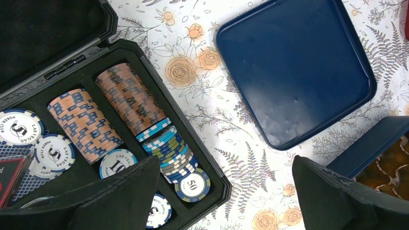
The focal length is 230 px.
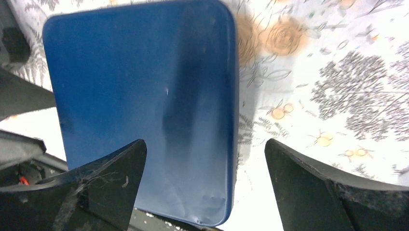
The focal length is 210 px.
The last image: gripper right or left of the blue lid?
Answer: Right.
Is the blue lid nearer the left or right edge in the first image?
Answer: Right.
